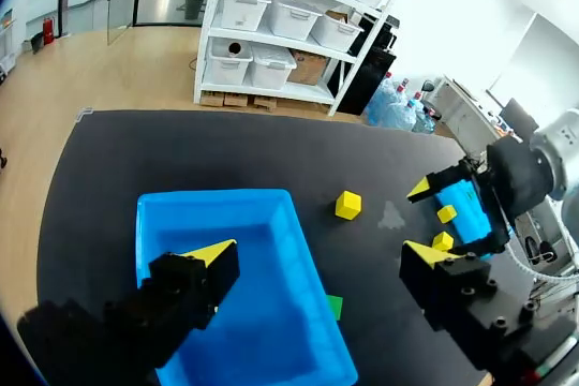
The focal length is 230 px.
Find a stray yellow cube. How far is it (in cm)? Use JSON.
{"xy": [347, 206], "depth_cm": 33.3}
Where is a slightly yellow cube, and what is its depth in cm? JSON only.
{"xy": [443, 242], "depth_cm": 35.9}
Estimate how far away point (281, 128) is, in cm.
43.3
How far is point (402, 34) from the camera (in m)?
2.050
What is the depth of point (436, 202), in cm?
48.5
